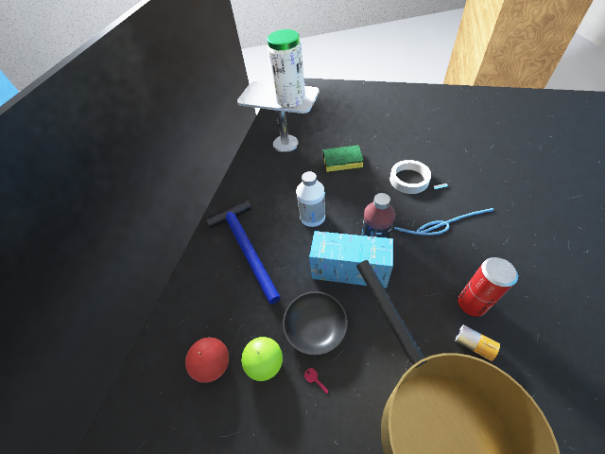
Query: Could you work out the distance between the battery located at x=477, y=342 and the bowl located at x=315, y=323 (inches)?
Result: 11.1
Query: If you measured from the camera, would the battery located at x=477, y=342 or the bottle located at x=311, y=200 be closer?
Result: battery
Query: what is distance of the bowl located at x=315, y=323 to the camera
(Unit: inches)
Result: 24.1
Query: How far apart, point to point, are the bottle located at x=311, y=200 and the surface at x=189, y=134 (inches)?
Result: 18.2
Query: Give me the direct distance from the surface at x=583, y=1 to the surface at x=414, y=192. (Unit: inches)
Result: 42.7
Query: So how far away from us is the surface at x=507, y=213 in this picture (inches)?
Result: 28.8
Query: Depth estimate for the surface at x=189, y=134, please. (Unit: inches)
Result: 35.9
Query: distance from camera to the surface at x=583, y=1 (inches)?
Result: 44.8
